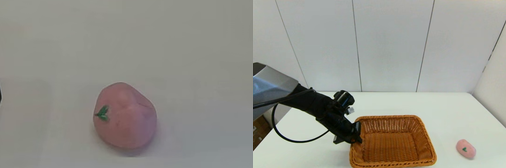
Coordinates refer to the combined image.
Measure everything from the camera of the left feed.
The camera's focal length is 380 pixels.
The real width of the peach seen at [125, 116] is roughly 6 centimeters.
